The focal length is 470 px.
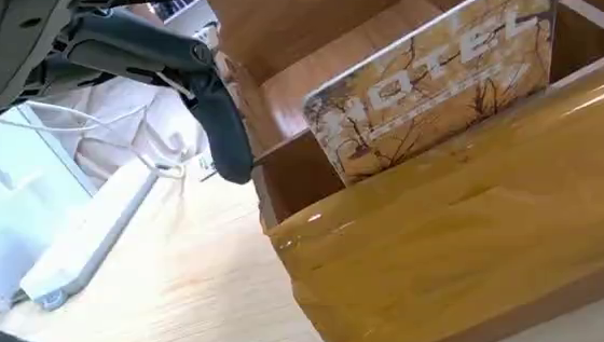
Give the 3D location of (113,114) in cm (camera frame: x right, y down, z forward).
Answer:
(-37.1, -11.1, 89.5)

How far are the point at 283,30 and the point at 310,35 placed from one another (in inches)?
0.60

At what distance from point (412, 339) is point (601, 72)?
0.263ft

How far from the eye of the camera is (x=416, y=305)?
5.05 inches

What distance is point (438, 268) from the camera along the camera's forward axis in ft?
0.407

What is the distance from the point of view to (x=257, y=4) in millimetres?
254

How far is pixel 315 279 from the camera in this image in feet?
0.395

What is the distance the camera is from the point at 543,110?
0.372 ft

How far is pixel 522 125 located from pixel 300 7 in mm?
172

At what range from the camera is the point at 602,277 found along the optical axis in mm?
142

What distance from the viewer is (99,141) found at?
0.875 m

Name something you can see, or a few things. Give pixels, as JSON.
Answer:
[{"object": "card", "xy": [436, 71]}]

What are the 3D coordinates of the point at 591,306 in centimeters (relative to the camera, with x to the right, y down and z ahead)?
(8.5, 4.0, 14.5)

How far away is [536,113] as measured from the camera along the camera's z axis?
0.113 meters
